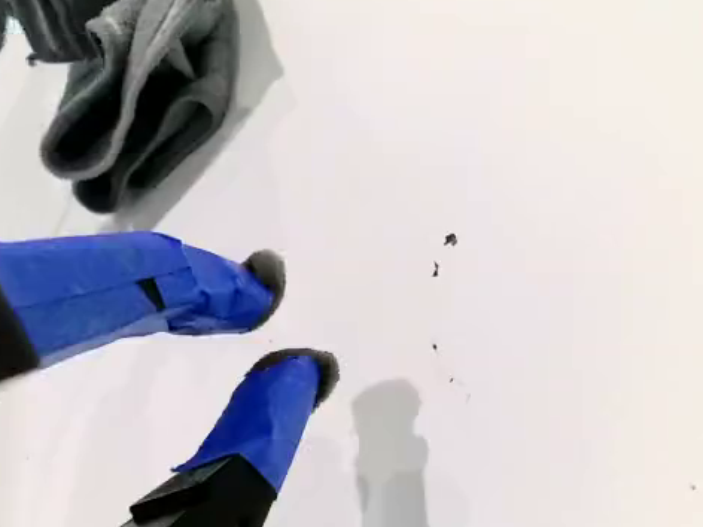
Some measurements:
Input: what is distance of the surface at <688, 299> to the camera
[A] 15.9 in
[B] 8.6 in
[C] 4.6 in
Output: C
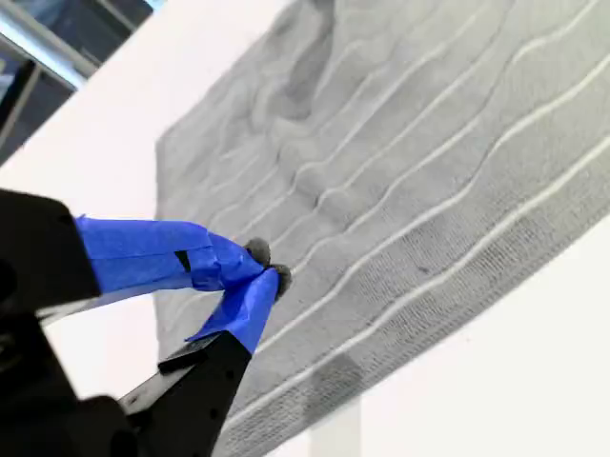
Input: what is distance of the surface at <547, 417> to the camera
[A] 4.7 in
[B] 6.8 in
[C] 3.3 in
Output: A
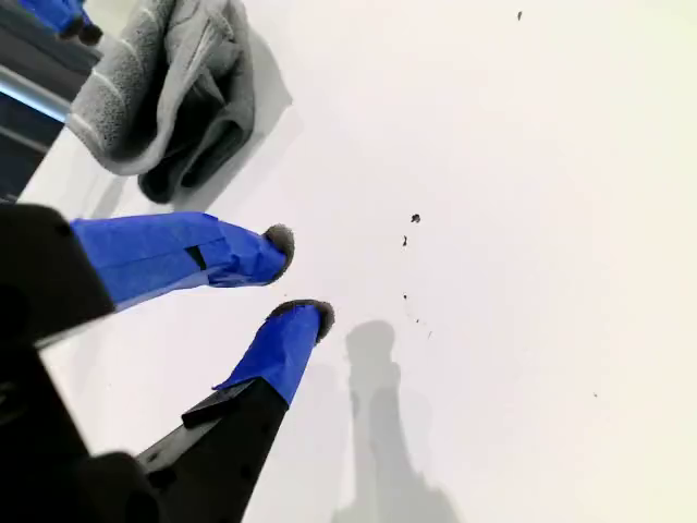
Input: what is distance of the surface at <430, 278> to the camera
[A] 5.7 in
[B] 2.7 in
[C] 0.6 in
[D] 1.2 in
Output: A
